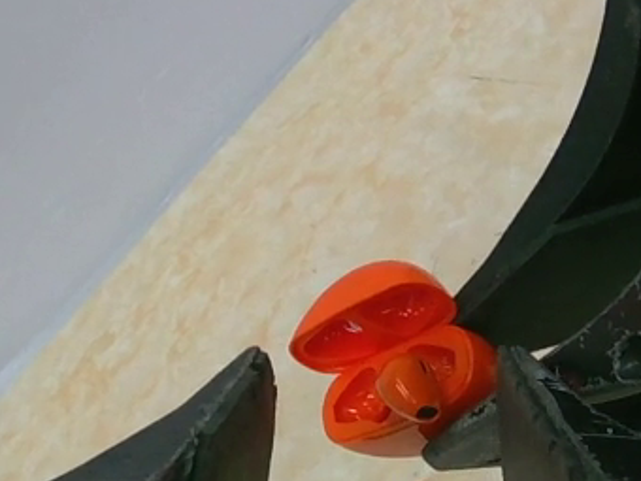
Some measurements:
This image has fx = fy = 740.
**I want the depth gap: how far behind the point at (x=628, y=406) is the point at (x=176, y=221), in cm? Just the number.**
57.2

**How far apart are the point at (x=291, y=302) and the point at (x=159, y=23) in real space, point to point, in cm? Just the number.**
30.6

**What's the as-the-crow-flies distance from the point at (x=187, y=480) to the point at (x=362, y=19), in cm? Just the number.**
68.3

**Could you estimate how far the point at (x=332, y=400) is from the camera, in cm? Just the number.**
18.9

**does the point at (x=362, y=19) exceed 140 centimeters in distance from the camera
True or false?**
False.

**Order the point at (x=291, y=302) and the point at (x=159, y=23) by distance to the camera: which is closest?**
point at (x=291, y=302)

